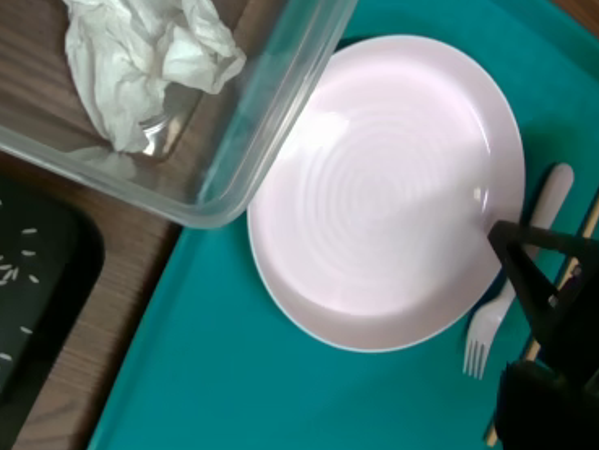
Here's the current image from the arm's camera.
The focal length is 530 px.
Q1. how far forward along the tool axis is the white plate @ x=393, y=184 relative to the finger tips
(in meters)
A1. Approximately 0.225 meters.

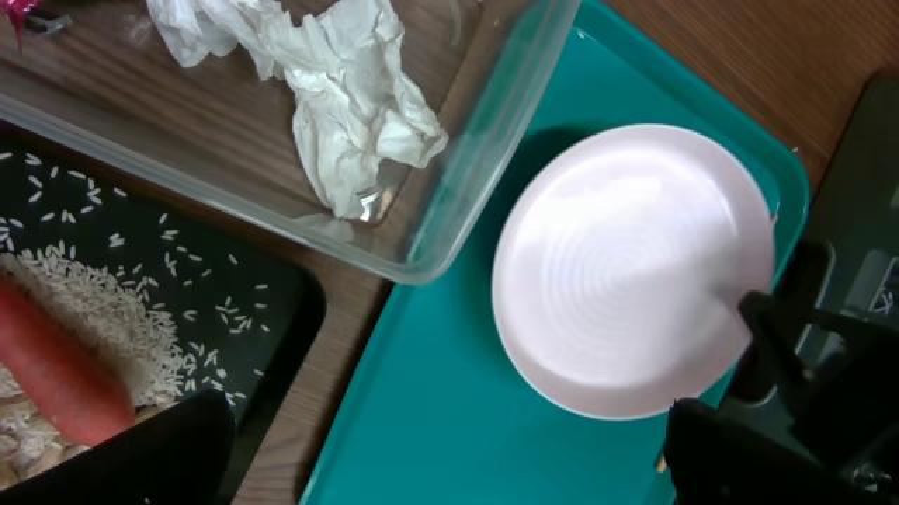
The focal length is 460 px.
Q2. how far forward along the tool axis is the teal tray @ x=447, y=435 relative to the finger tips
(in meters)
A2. Approximately 0.162 meters.

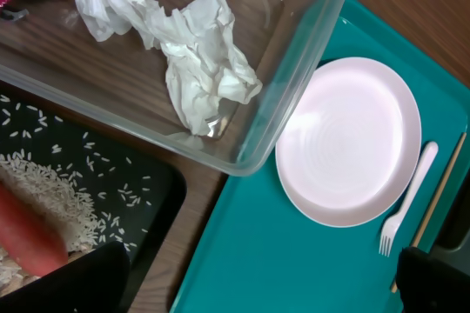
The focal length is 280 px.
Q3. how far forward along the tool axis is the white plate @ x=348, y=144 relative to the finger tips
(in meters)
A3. Approximately 0.230 meters.

